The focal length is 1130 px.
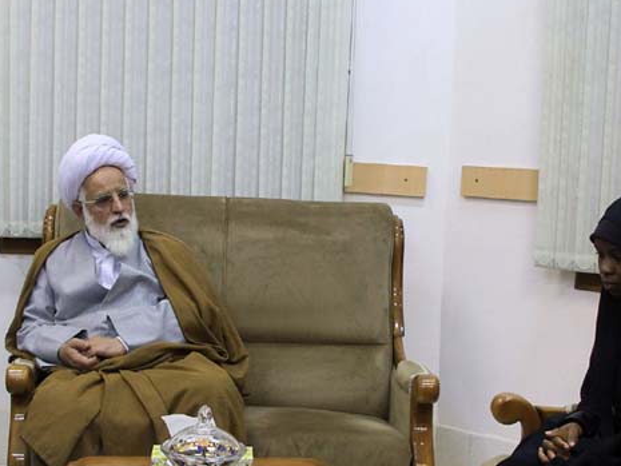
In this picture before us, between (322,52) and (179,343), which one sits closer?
(179,343)

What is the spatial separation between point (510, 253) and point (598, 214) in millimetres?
432

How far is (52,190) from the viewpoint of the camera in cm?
442

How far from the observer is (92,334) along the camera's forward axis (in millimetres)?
3789

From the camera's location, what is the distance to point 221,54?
14.7 feet

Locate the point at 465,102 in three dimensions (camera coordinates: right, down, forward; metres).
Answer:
(0.61, -0.51, 4.54)

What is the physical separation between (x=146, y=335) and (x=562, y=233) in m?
1.57

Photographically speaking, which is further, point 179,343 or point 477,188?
point 477,188

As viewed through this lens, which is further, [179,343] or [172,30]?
[172,30]

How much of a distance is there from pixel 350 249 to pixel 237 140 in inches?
27.6

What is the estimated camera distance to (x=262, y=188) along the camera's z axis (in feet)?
14.9

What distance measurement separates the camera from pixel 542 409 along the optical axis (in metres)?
3.31

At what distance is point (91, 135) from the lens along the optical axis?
13.3 feet

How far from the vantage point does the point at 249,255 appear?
4133mm

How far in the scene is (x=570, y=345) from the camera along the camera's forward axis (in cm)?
427

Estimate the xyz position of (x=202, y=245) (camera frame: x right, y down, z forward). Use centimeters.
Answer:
(-40, 4, 413)

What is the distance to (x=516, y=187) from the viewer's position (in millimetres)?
4384

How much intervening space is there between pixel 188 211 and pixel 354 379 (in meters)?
0.87

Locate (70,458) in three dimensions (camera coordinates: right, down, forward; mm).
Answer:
(-730, 687, 3362)

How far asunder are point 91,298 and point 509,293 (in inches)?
64.1

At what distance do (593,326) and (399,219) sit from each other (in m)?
0.80
